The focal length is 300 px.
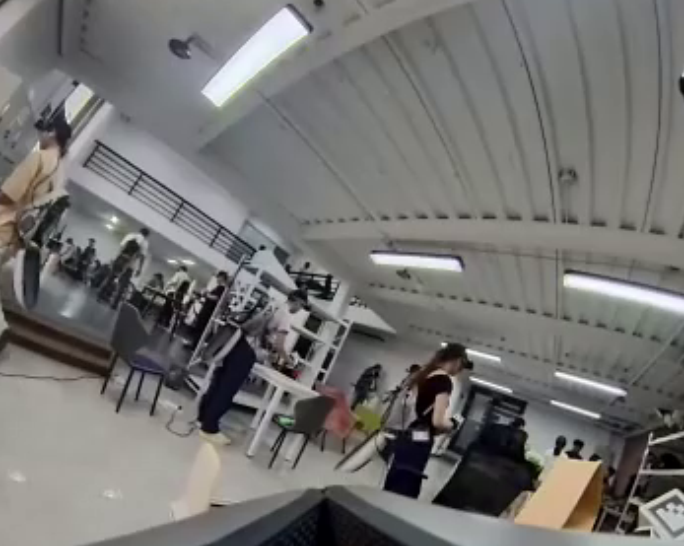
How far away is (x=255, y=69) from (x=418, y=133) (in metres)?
1.237

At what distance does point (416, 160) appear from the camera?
8.242ft

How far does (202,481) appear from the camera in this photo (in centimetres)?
65.3

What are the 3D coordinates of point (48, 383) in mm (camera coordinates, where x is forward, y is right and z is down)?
(1450, -2129, 687)

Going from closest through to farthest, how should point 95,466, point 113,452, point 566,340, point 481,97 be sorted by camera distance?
point 95,466
point 113,452
point 481,97
point 566,340

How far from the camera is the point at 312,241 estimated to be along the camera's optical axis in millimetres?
4437

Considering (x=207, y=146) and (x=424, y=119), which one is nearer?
(x=424, y=119)

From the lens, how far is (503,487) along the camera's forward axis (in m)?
1.175

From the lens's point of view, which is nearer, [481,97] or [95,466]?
[95,466]

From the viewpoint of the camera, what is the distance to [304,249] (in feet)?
14.616

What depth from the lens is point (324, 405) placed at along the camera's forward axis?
91.32 inches

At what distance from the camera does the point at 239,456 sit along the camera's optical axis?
79.48 inches

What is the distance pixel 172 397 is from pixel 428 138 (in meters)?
3.358

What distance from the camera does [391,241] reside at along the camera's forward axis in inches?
146.36

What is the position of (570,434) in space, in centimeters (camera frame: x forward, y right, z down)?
(392.6, 401.0, 251.8)

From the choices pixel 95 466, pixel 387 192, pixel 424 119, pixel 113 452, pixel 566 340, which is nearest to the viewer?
pixel 95 466

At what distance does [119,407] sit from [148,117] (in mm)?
3032

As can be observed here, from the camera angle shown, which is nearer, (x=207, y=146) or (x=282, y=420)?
(x=282, y=420)

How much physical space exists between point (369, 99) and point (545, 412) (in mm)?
5326

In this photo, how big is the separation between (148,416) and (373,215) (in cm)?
309.8

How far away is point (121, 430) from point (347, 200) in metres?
3.121

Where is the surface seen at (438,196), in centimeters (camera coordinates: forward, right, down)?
(278.0, 89.5, -73.1)

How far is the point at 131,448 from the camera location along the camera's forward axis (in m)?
1.330
